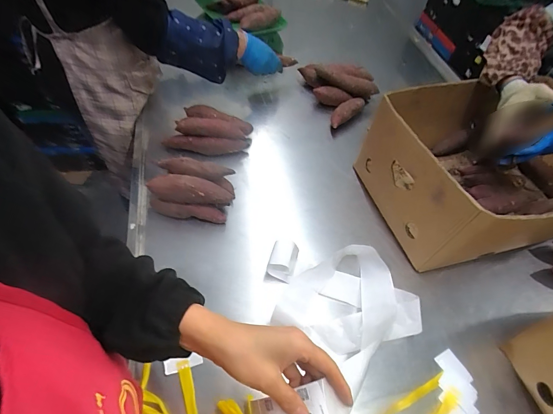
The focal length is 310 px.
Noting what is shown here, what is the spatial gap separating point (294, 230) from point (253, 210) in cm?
10.9

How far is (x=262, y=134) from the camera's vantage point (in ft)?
3.003

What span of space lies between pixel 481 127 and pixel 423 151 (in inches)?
17.22

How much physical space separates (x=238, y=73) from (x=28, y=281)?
93.4 centimetres

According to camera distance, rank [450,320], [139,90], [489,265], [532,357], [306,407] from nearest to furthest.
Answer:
1. [306,407]
2. [532,357]
3. [450,320]
4. [489,265]
5. [139,90]

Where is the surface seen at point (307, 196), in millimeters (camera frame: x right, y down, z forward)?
(76, -25, 785)

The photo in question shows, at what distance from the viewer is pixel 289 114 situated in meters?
1.001

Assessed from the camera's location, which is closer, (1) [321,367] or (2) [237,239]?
(1) [321,367]

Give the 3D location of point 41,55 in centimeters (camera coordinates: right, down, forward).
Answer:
(-54.1, -34.8, 74.4)

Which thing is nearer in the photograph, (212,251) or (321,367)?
(321,367)

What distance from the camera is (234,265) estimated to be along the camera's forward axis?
0.662 metres

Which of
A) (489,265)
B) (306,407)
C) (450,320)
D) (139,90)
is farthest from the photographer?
(139,90)

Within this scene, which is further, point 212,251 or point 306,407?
point 212,251

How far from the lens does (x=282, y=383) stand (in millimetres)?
308

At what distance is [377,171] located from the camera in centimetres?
74.2

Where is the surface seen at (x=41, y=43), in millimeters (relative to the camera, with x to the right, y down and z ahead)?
(-526, -365, 723)

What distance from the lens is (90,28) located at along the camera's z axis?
68.6cm

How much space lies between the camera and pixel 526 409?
1.683 ft

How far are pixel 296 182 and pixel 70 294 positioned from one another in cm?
62.0

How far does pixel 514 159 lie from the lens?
63.2cm

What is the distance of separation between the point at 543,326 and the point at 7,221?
0.721m

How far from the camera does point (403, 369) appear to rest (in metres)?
0.542

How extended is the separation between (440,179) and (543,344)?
1.030 ft
